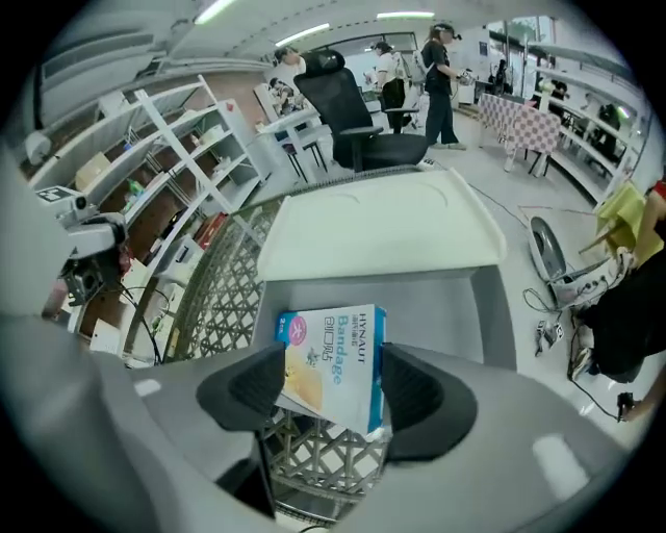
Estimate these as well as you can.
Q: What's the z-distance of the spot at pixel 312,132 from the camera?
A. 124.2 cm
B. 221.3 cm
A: A
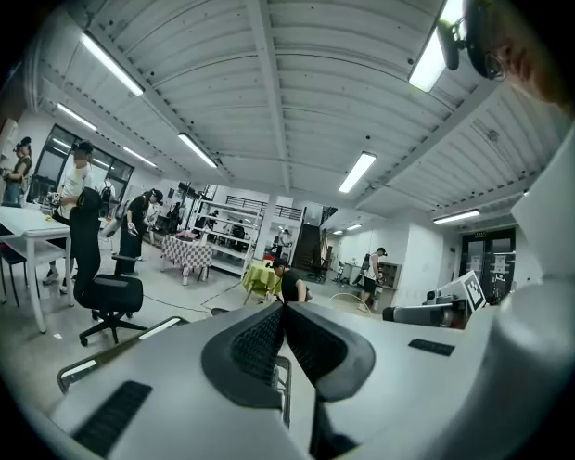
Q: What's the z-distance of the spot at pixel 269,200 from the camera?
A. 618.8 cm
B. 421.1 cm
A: B
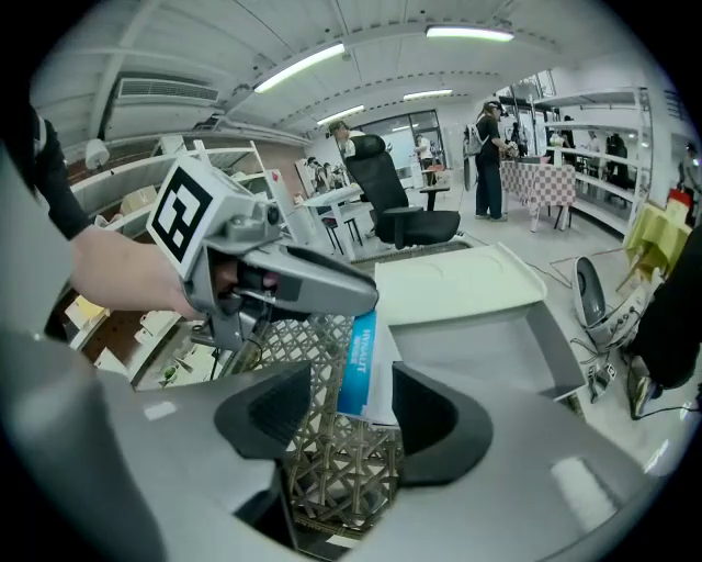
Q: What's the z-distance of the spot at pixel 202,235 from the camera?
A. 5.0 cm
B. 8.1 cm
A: B
